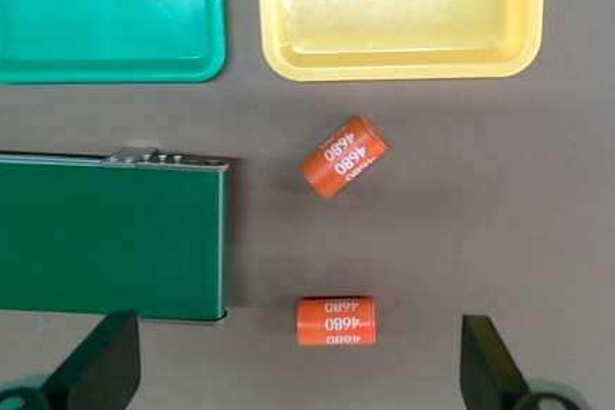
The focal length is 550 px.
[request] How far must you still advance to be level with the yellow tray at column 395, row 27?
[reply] Roughly 39.8 centimeters ahead of the tips.
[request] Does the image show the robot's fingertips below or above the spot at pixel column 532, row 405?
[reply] In the image, the robot's fingertips are above the spot at pixel column 532, row 405.
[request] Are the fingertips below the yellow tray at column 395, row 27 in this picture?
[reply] Yes.
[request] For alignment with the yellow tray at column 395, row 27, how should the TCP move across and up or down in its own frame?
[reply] It's 6.8 centimeters to the right and 11.5 centimeters up.
